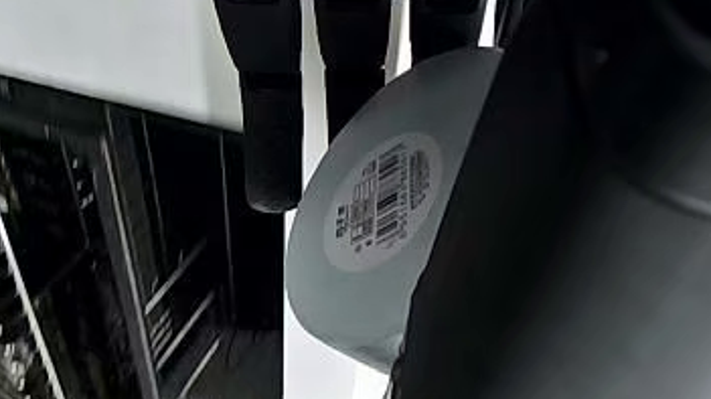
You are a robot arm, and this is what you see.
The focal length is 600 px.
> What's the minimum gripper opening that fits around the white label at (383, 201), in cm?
2.8 centimeters
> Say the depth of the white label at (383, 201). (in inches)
4.1 inches
